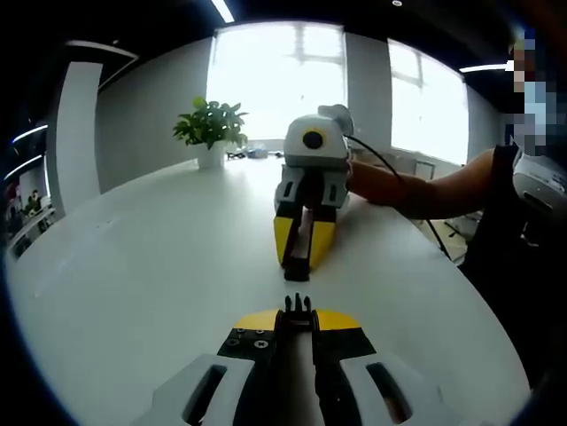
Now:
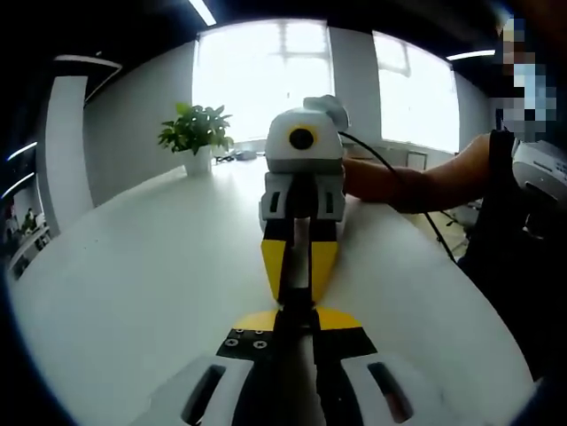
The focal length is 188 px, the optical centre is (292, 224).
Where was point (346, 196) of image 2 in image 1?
[351, 193]
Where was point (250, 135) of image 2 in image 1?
[263, 134]
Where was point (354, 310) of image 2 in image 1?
[354, 288]
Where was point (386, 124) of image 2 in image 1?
[396, 133]
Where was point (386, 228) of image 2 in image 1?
[387, 226]
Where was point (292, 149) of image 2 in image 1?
[305, 148]
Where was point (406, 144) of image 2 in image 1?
[415, 153]
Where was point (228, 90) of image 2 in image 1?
[242, 89]
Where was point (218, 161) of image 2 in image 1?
[230, 157]
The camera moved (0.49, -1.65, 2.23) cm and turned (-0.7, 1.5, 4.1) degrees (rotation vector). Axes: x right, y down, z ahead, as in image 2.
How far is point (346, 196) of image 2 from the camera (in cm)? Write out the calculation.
In image 1: (351, 193)
Lens distortion: small
Without the rotation = (351, 193) rotated by (0.7, -1.5, -4.1) degrees = (343, 187)
Shift in y = 187 - 196 = -9 px, too small to triangulate
Depth by eye ≈ 36.4 cm
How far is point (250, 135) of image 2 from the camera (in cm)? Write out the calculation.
In image 1: (263, 134)
Lens distortion: too large to triangulate
Depth by eye ≈ 205.9 cm
